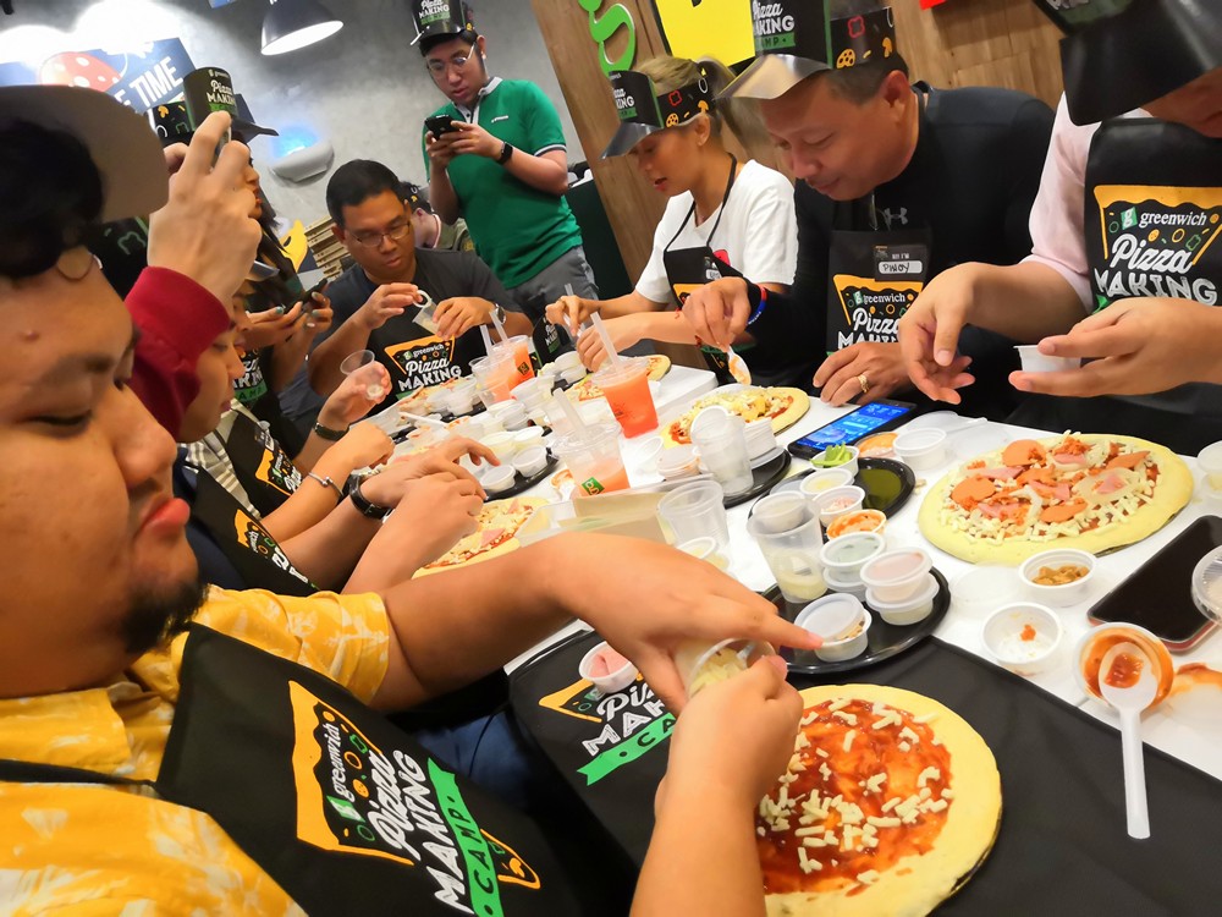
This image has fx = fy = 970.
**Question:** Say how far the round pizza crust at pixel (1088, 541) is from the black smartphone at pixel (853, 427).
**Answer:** Roughly 397 mm

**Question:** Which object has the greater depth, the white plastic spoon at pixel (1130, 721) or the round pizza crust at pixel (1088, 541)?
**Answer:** The round pizza crust

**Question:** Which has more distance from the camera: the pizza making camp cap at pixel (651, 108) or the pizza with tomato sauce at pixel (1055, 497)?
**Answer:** The pizza making camp cap

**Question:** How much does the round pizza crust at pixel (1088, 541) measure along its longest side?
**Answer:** Roughly 227 mm

